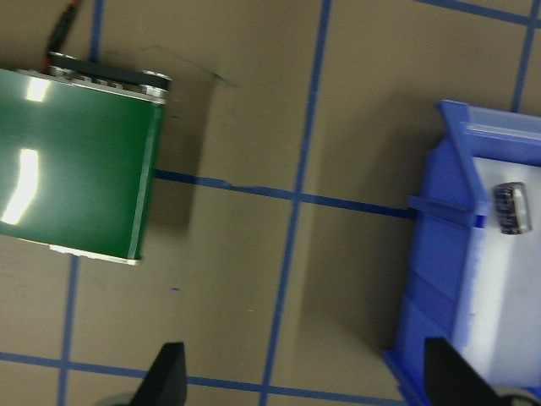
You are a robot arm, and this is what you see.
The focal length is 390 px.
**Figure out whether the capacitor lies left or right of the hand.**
I'm going with right.

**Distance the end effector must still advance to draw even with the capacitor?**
293 millimetres.

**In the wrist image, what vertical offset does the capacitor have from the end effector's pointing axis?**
Should be 26 millimetres up.

